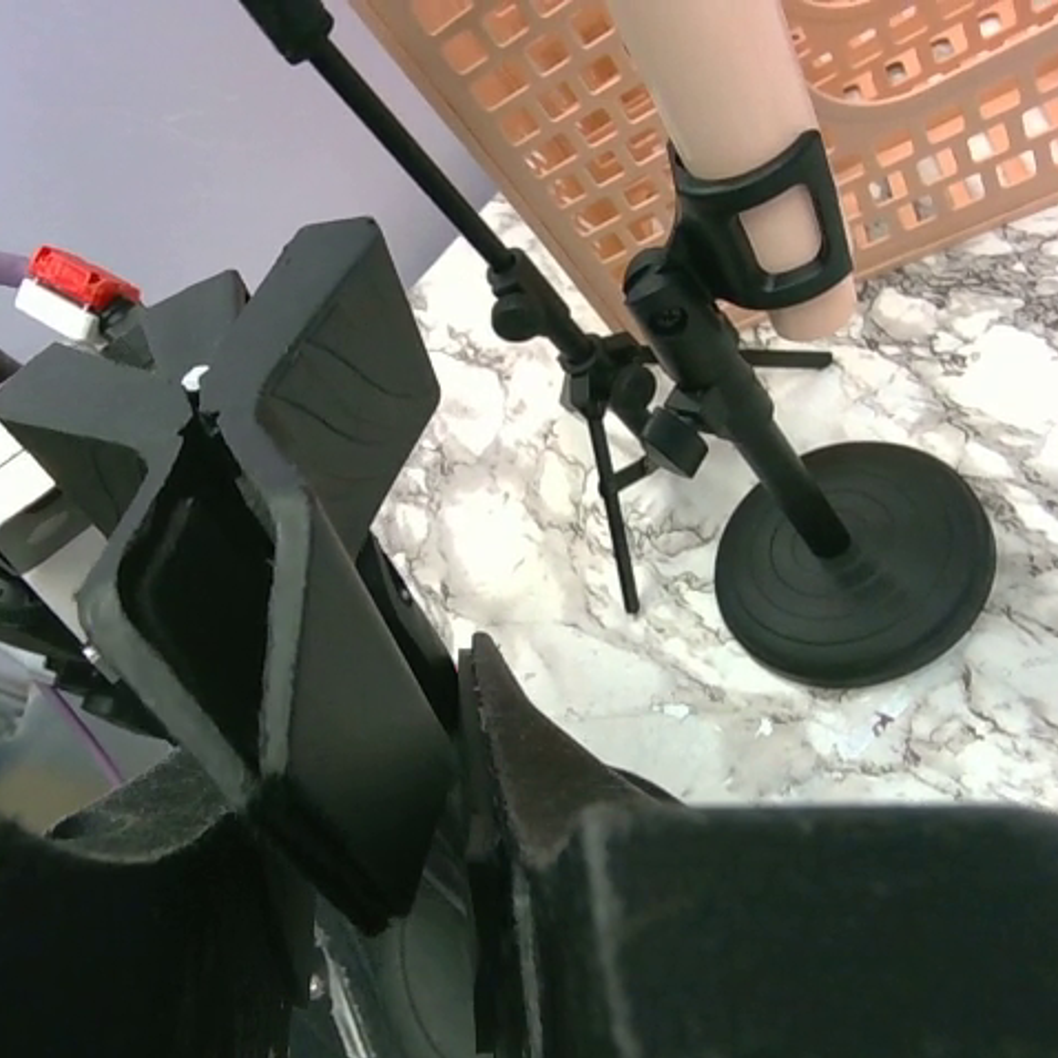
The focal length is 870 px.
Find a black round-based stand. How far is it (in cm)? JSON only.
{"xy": [857, 618], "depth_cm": 34.4}
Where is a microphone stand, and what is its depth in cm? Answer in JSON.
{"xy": [857, 558], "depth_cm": 35.4}
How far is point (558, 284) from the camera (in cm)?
60.4
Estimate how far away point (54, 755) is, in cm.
72.8
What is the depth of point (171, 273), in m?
0.68
